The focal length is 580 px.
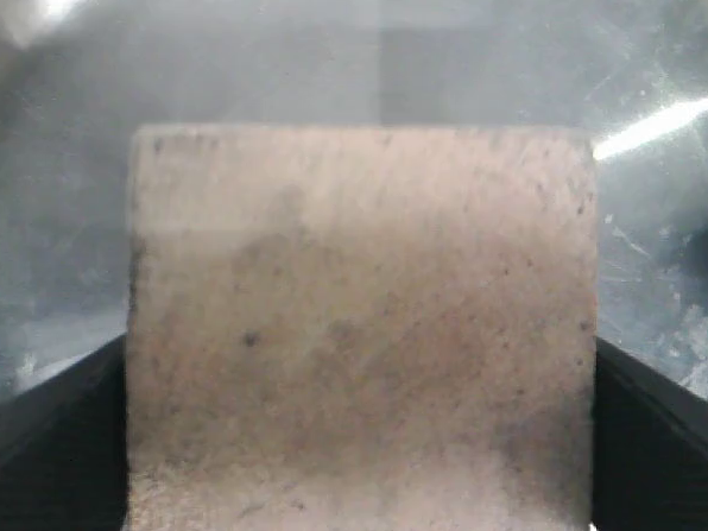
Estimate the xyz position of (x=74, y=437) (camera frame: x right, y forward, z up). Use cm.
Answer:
(-3.6, 7.7, -2.2)

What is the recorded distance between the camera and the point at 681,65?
0.566ft

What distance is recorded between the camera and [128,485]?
7.7 centimetres

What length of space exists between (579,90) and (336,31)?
7.4cm

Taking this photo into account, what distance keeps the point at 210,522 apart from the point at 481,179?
0.218 feet

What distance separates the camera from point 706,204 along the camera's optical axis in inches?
6.96

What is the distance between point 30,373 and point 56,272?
0.099 feet

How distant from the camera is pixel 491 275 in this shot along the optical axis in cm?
9.3

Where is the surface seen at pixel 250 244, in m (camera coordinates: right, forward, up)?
(-0.016, 0.090, 0.003)

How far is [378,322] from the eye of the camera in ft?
0.300

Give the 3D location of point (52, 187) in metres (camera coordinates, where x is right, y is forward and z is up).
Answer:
(-0.086, 0.168, 0.022)

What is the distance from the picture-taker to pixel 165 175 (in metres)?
0.089

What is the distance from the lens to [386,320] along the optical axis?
0.300 feet

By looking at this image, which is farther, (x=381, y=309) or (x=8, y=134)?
(x=8, y=134)

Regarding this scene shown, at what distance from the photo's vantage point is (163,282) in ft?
0.292

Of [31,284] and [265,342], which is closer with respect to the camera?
[265,342]

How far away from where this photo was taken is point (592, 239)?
0.095 meters

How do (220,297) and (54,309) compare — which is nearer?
(220,297)

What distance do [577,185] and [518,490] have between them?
48 millimetres

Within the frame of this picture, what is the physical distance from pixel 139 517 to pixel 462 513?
1.87 inches
